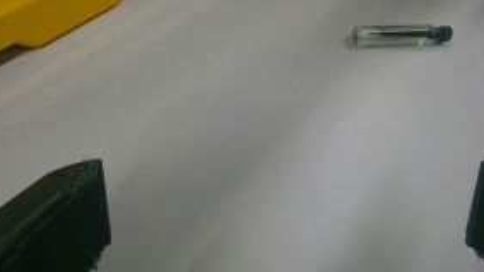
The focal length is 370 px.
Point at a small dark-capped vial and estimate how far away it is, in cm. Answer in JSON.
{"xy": [394, 35], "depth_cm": 19.1}
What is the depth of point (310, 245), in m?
0.134
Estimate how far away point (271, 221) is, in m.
0.139
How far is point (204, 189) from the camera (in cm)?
14.5
